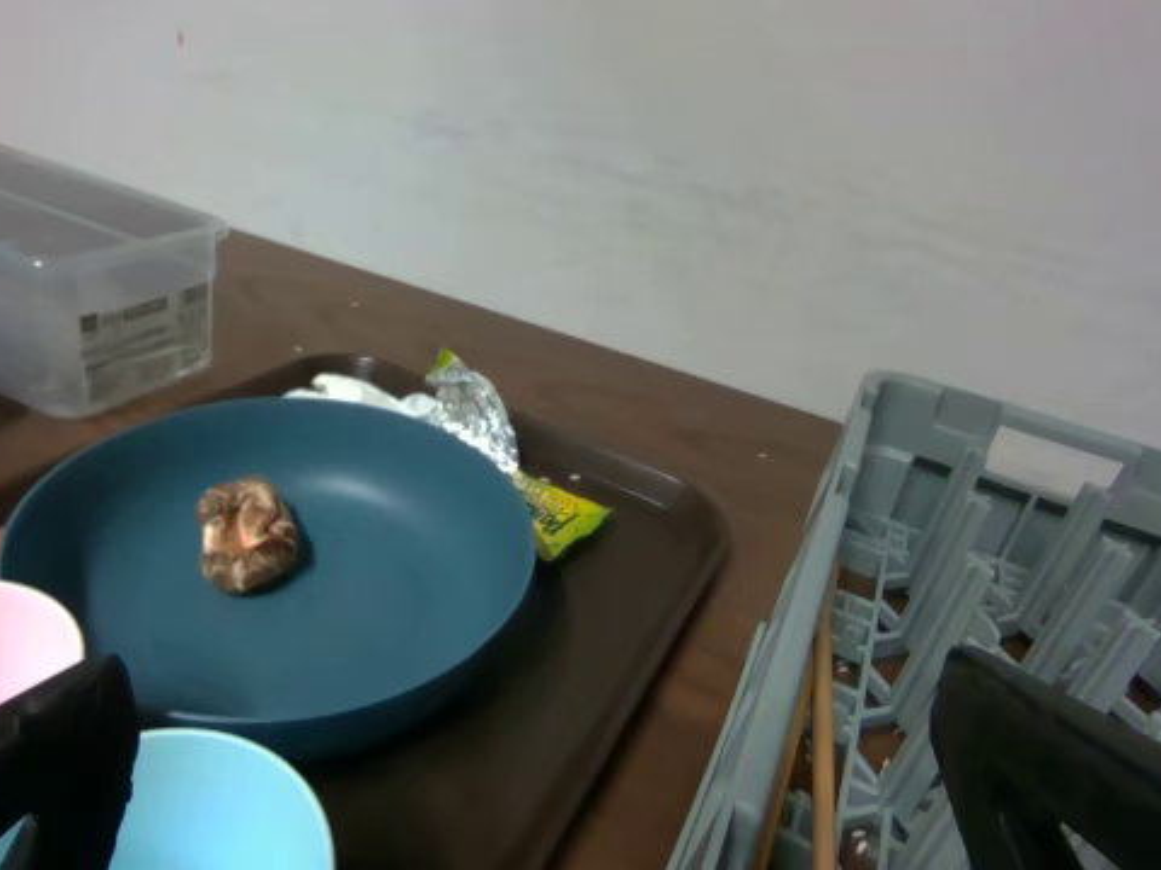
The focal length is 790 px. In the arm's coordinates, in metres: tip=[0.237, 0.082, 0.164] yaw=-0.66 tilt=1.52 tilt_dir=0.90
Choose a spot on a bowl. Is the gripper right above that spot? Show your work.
Bowl: pixel (308, 665)
Going straight down, the gripper lands: below the image
Offset right in the image ≈ -0.071 m
Offset up in the image ≈ 0.165 m
Image right, in the arm's axes = (cos(yaw), sin(yaw)) = (cos(-0.66), sin(-0.66)) = (0.790, -0.613)
Image up, in the arm's axes = (-sin(yaw), cos(yaw)) = (0.613, 0.790)
Move = offset right * image right + offset up * image up = -0.071 * (0.790, -0.613) + 0.165 * (0.613, 0.790) = (0.045, 0.174) m
Target = tip + move = (0.237, 0.082) + (0.045, 0.174) = (0.282, 0.256) m
Distance to move = sqrt(0.045^2 + 0.174^2) = 0.180 m
Lined up (within 0.02 m)? 0.180 >= 0.02, so no
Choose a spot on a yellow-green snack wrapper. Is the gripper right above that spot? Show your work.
Yellow-green snack wrapper: pixel (567, 515)
Going straight down, the gripper lands: below the image
Offset right in the image ≈ 0.035 m
Offset up in the image ≈ 0.286 m
Image right, in the arm's axes = (cos(yaw), sin(yaw)) = (cos(-0.66), sin(-0.66)) = (0.790, -0.613)
Image up, in the arm's axes = (-sin(yaw), cos(yaw)) = (0.613, 0.790)
Move = offset right * image right + offset up * image up = 0.035 * (0.790, -0.613) + 0.286 * (0.613, 0.790) = (0.203, 0.204) m
Target = tip + move = (0.237, 0.082) + (0.203, 0.204) = (0.440, 0.286) m
Distance to move = sqrt(0.203^2 + 0.204^2) = 0.288 m
Lined up (within 0.02 m)? 0.288 >= 0.02, so no
